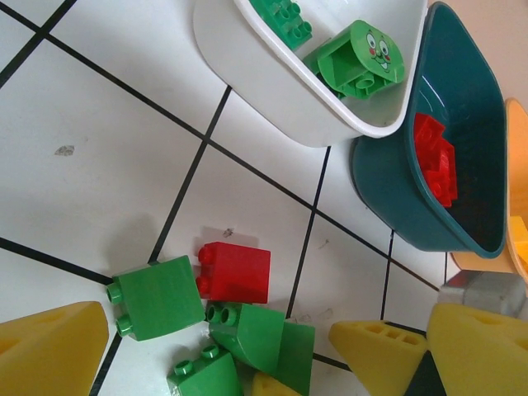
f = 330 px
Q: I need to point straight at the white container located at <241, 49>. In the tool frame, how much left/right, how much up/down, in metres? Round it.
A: Left by 0.01 metres, up by 0.07 metres.
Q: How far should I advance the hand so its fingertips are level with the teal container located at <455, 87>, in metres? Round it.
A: Approximately 0.35 metres.
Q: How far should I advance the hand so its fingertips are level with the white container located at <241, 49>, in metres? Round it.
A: Approximately 0.14 metres.
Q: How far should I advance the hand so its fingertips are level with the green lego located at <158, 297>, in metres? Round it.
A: Approximately 0.04 metres.
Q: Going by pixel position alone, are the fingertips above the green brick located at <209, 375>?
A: Yes.
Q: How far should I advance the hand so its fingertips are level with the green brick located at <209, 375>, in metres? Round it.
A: Approximately 0.04 metres.
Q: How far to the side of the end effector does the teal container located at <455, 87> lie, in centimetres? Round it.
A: Right by 23 centimetres.
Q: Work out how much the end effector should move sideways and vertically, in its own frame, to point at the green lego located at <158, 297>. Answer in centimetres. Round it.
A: Left by 5 centimetres, down by 3 centimetres.
